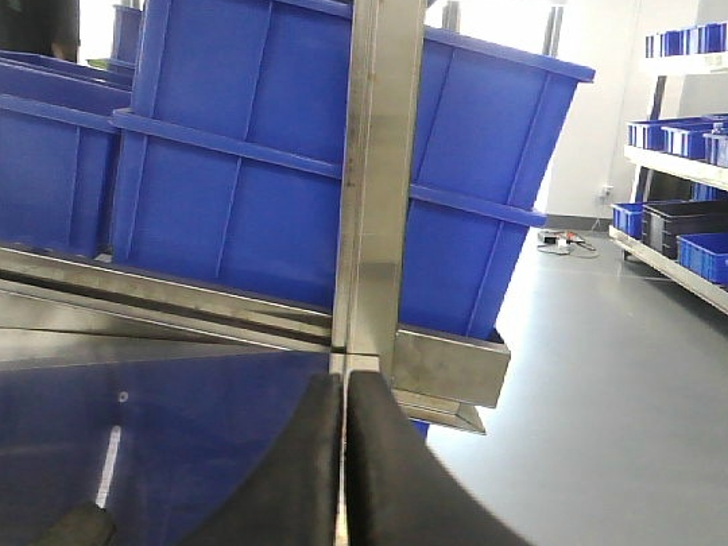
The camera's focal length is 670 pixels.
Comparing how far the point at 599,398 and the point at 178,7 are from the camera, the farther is the point at 599,398.
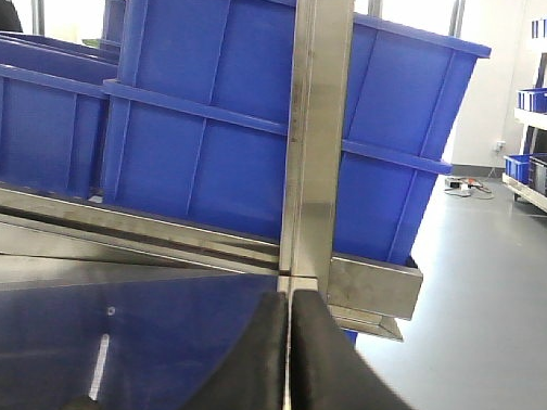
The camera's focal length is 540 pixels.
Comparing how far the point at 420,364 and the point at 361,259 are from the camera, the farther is the point at 420,364.
